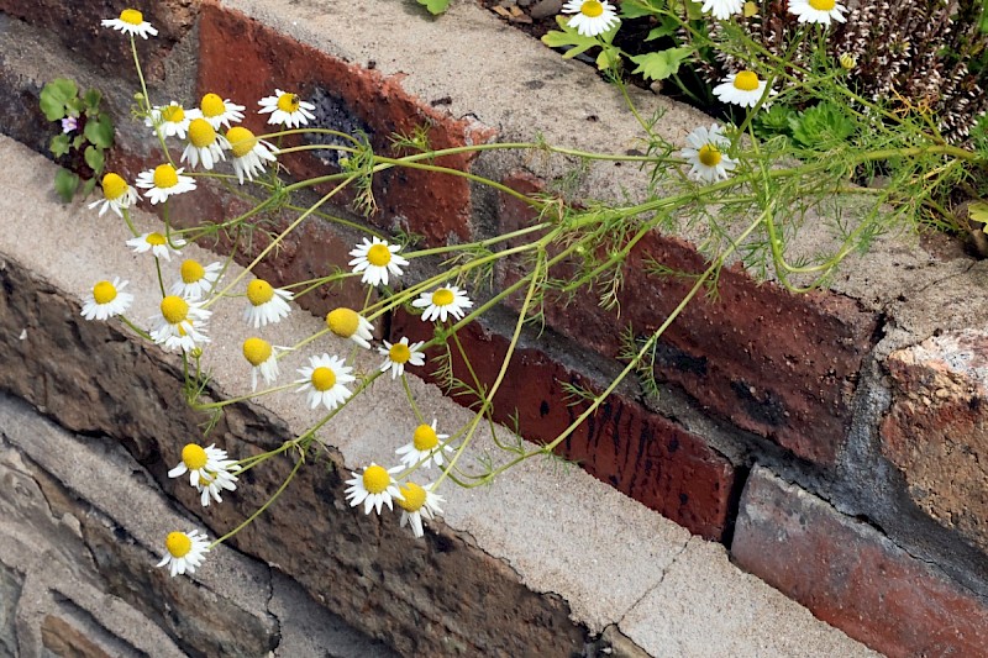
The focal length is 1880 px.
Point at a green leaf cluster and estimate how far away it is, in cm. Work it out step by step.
Pixel: (77, 140)
Endpoints: (67, 78), (85, 194)
Size in the image = sqrt((85 - 67)**2 + (194 - 78)**2) = 117 px
Physical size ~ 7.7 cm
Depth = focal length * physical size / size in the image = 1880 * 7.7 / 117 = 123.7 cm
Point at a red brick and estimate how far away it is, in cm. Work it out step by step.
Pixel: (729, 342)
Endpoints: (503, 227), (851, 398)
Size in the image = sqrt((851 - 503)**2 + (398 - 227)**2) = 388 px
Physical size ~ 19.7 cm
Depth = focal length * physical size / size in the image = 1880 * 19.7 / 388 = 95.5 cm
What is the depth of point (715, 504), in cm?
101.6
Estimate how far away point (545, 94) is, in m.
1.054
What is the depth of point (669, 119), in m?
1.041
